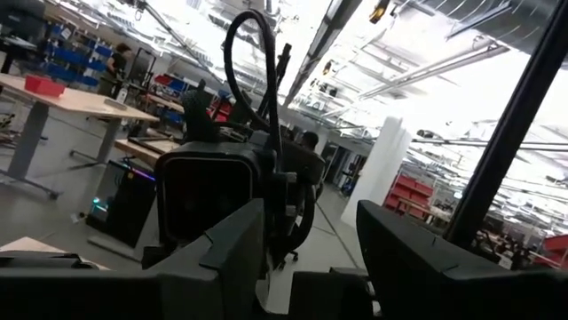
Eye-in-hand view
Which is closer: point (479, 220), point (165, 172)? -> Of point (479, 220) and point (165, 172), the shallower in depth is point (165, 172).
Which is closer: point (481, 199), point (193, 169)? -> Of point (481, 199) and point (193, 169), the shallower in depth is point (193, 169).
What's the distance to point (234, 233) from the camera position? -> Relative to the camera, point (234, 233) sits at a depth of 7.7cm.
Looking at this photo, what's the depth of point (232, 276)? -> The estimated depth of point (232, 276) from the camera is 6.7cm.
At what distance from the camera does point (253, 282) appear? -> Seen from the camera, point (253, 282) lies at a depth of 8.6cm.
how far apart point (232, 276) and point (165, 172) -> The distance of point (232, 276) from point (165, 172) is about 9.0cm.
